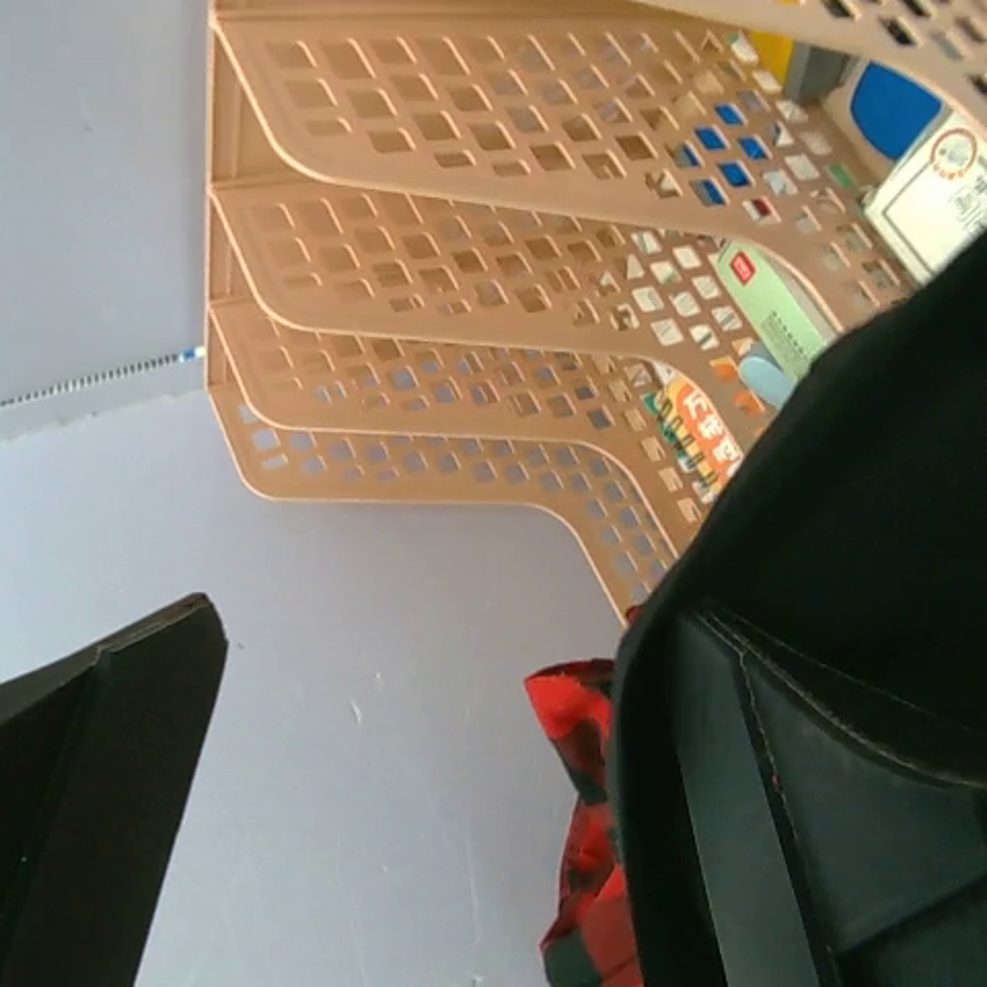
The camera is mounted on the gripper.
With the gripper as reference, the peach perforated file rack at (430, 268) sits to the left.
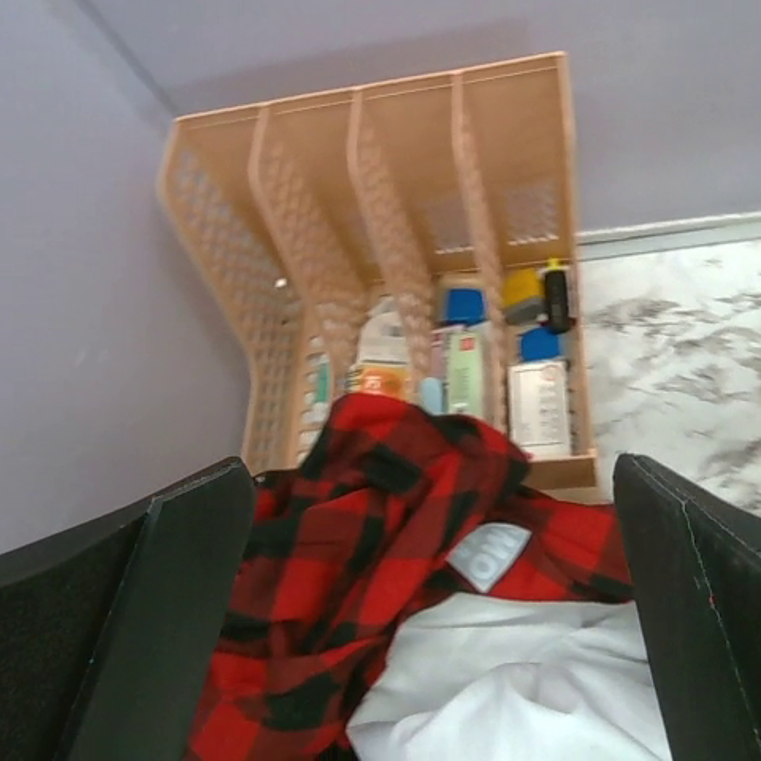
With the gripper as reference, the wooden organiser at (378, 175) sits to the left.
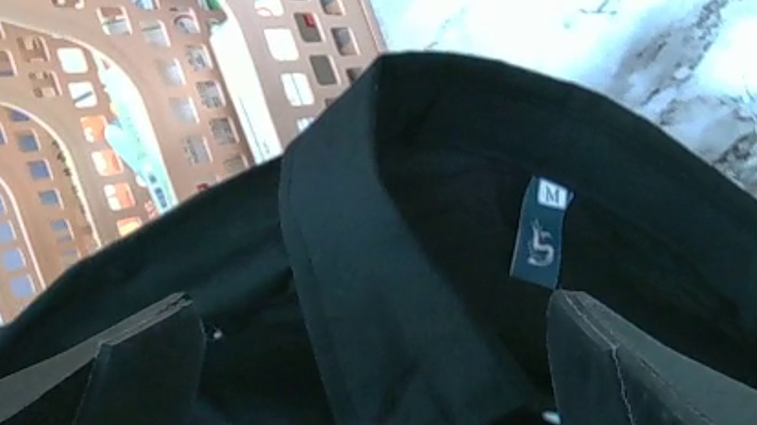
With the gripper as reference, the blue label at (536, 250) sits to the right.
